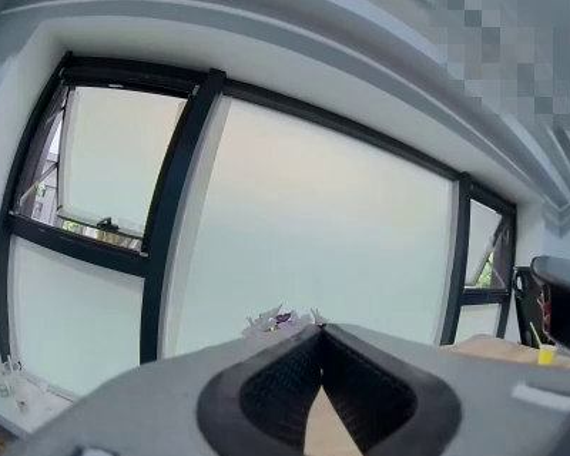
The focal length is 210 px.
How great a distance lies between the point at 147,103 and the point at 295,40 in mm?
733

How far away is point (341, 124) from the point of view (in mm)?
1012

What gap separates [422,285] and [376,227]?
506 millimetres

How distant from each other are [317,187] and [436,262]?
0.930 metres

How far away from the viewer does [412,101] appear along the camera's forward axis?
30.89 inches

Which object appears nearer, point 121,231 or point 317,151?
point 121,231

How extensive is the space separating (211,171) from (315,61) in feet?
2.066

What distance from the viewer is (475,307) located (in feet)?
4.128

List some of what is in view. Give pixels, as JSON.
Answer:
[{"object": "window", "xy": [311, 234]}]

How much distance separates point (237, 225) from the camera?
955mm

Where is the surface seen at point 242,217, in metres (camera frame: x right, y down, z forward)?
(-0.187, -0.047, 0.962)

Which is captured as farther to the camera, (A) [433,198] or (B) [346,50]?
(A) [433,198]

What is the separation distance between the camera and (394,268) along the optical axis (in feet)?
3.596

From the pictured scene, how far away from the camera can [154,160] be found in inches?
35.04

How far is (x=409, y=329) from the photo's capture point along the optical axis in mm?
1104

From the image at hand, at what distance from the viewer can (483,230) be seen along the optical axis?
1385 millimetres

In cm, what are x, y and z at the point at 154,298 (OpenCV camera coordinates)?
(-50.7, 26.8, 77.4)

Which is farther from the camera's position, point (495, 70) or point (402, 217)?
point (402, 217)
